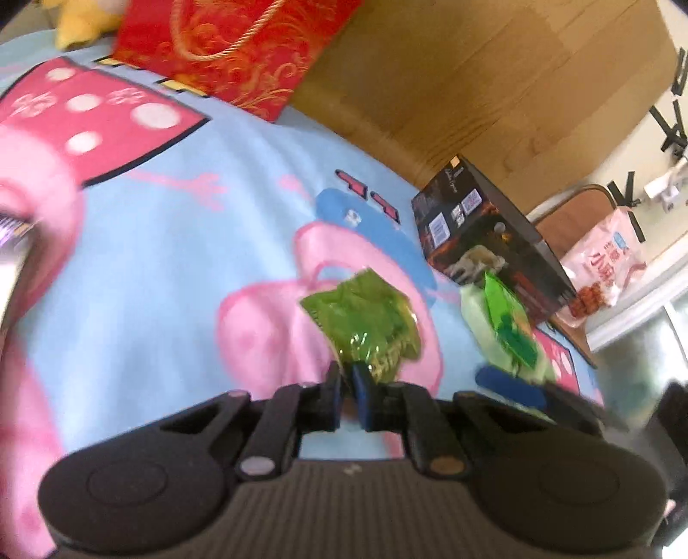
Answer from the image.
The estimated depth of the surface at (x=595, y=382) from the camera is 20.0 in.
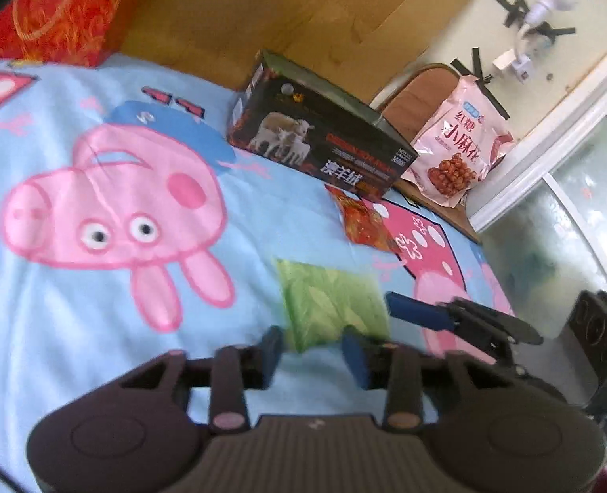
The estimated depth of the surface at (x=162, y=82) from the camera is 10.8 in.
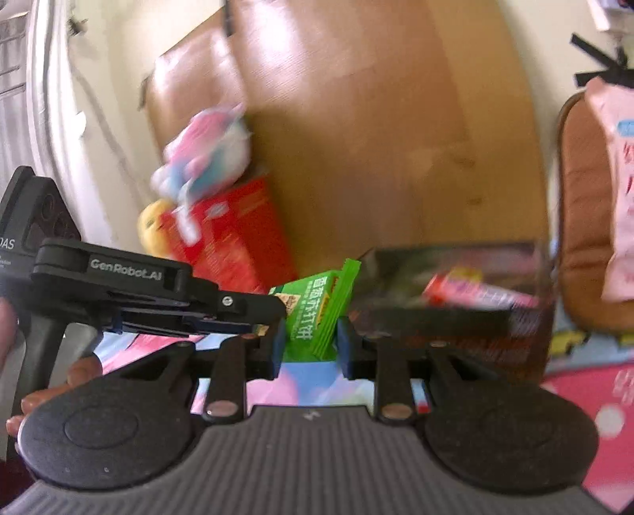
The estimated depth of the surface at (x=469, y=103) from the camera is 10.6 in.
